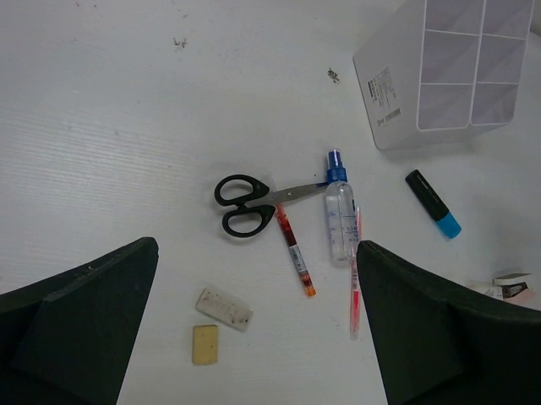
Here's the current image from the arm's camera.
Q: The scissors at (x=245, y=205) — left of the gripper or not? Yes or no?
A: Yes.
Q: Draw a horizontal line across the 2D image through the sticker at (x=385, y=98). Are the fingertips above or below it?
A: Below.
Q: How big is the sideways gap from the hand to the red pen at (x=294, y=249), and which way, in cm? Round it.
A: 4 cm to the right.
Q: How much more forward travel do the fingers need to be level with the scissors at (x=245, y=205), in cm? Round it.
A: 13 cm.
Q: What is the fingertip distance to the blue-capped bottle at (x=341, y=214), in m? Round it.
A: 0.24 m.
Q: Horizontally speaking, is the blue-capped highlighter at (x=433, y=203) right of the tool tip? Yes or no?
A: Yes.
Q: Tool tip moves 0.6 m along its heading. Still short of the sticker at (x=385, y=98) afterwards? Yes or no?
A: No.
